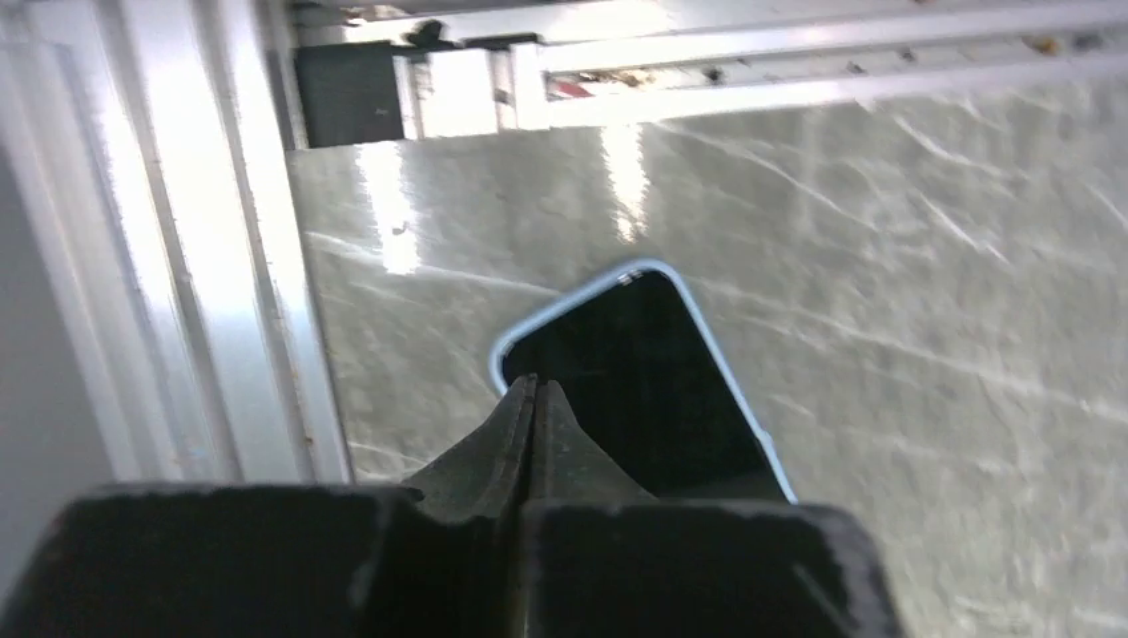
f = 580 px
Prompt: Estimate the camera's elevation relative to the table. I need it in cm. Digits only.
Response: 20.5

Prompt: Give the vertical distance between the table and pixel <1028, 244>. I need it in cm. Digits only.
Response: 0.0

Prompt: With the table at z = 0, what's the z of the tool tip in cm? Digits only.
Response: 6.5

